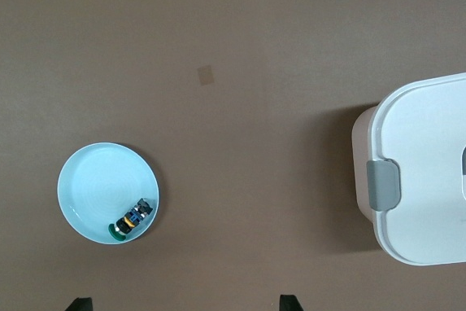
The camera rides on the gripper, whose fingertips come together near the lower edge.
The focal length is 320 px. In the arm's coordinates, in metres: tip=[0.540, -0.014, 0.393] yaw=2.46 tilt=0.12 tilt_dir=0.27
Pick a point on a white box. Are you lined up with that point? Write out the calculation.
White box: pixel (421, 179)
Going straight down, the gripper lands at: (218, 175)
Gap right in the image ~ 0.259 m
Gap up in the image ~ 0.017 m
Image right, in the arm's axes = (cos(yaw), sin(yaw)) = (cos(2.46), sin(2.46)) = (-0.777, 0.630)
Image up, in the arm's axes = (-sin(yaw), cos(yaw)) = (-0.630, -0.777)
Move = gap right * image right + gap up * image up = 0.259 * (-0.777, 0.630) + 0.017 * (-0.630, -0.777) = (-0.212, 0.150) m
New position = tip + move = (0.540, -0.014) + (-0.212, 0.150) = (0.328, 0.136) m
Distance to move = sqrt((-0.212)**2 + 0.150**2) = 0.260 m
Lined up (within 0.02 m)? 0.260 >= 0.02, so no
